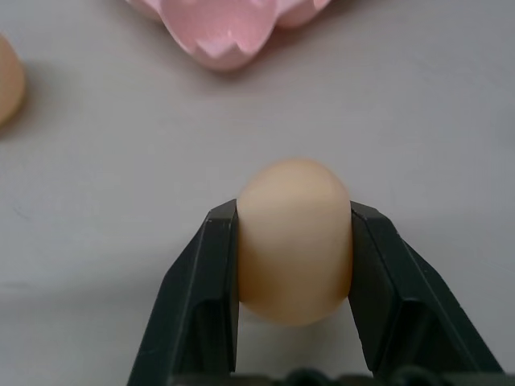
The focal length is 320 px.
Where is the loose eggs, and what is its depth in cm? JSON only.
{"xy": [294, 240], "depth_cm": 7.8}
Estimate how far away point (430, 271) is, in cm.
6.8
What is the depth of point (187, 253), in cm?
7.1
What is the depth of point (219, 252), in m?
0.069
